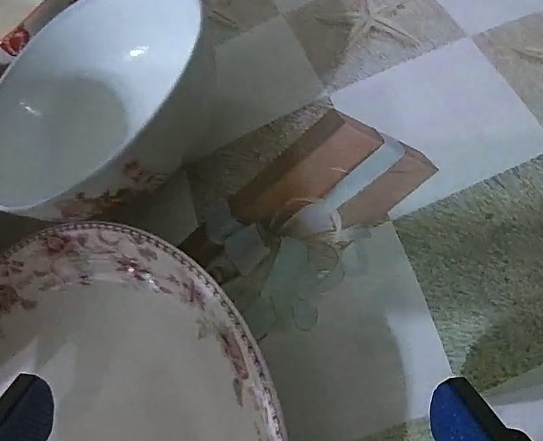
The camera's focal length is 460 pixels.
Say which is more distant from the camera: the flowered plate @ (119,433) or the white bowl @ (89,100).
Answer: The white bowl
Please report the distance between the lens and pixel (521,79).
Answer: ~14.9 centimeters
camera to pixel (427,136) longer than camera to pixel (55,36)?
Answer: No
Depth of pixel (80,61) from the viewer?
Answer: ~19.6 centimeters
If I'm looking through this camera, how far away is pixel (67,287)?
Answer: ~17.1 centimeters
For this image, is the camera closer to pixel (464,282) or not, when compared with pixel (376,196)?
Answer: Yes
